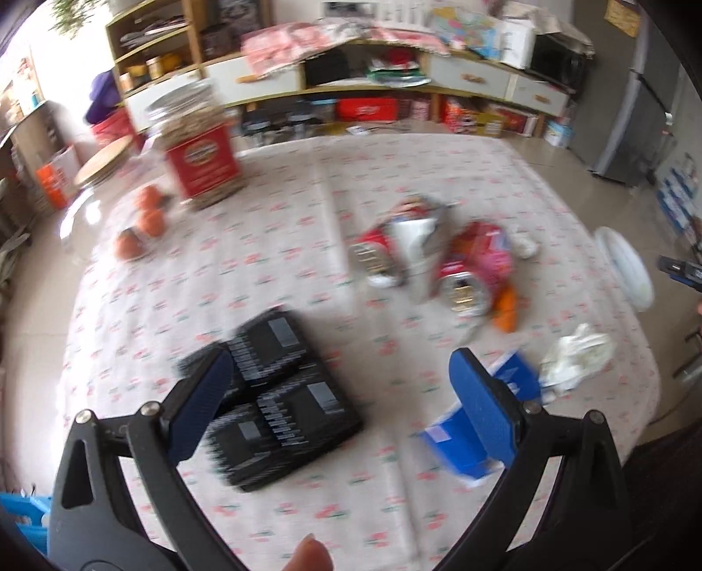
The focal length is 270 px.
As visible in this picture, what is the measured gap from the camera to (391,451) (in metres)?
0.163

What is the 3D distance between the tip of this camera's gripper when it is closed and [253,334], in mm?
80

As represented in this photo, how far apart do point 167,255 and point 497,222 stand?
1.324 ft

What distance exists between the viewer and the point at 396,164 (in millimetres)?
357

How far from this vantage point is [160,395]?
18.2 centimetres

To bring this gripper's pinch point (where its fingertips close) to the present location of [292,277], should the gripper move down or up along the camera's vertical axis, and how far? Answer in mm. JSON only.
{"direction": "up", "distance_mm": 33}

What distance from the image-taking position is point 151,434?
0.052 metres

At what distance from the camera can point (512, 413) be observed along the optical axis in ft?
0.203

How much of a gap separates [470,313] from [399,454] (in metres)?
0.134

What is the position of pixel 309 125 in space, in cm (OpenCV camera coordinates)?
(-12.9, -64.7, 103.2)

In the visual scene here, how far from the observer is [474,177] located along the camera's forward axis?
0.345 m

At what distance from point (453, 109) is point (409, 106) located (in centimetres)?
22.0

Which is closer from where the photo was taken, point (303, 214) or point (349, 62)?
point (303, 214)

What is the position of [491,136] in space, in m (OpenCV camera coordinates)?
(0.769, -0.708, 1.078)

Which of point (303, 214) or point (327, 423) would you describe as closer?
point (327, 423)

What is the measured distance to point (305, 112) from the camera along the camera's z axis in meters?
0.951

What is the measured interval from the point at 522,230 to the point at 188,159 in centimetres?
41.4

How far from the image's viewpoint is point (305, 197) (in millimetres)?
310

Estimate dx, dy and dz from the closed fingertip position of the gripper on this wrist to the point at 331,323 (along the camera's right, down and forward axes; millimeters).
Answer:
(-6, 5, 93)

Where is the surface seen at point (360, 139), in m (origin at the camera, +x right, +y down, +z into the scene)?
(0.033, -0.221, 0.396)

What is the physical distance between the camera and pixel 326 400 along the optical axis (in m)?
0.158

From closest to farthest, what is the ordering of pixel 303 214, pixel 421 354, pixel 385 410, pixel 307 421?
pixel 307 421, pixel 385 410, pixel 421 354, pixel 303 214

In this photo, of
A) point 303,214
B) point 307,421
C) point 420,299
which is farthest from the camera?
point 303,214

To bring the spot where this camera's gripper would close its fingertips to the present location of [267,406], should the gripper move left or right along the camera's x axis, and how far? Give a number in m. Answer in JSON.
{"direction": "left", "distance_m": 0.046}

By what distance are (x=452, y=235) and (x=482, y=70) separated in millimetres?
1236

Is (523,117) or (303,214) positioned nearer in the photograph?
(303,214)

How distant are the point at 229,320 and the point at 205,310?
3.0cm
